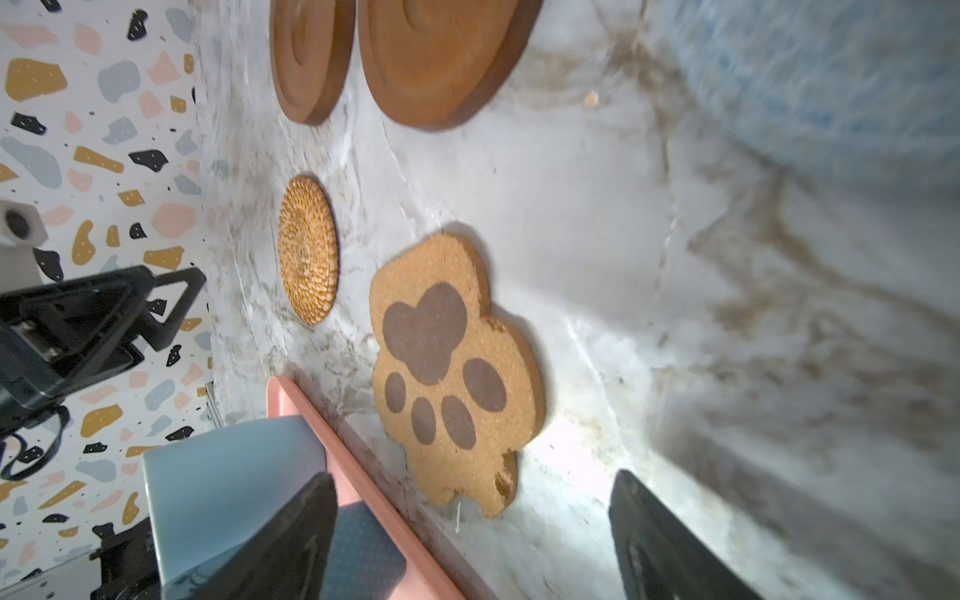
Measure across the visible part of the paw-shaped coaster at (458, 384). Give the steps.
Real span: about 11.8 cm
Edge pixels: (389, 263), (514, 493)
Apparent span = sqrt((514 - 389)^2 + (493 - 263)^2) = 262 px
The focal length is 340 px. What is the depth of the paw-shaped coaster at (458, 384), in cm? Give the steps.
Distance from the camera = focal length * real span / apparent span = 340 * 11.8 / 262 = 15.3 cm
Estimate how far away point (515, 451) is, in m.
0.14
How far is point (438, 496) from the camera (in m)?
0.17
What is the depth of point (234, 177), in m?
0.39
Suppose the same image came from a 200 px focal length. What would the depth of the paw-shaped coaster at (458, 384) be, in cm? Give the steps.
Distance from the camera = focal length * real span / apparent span = 200 * 11.8 / 262 = 9.0 cm
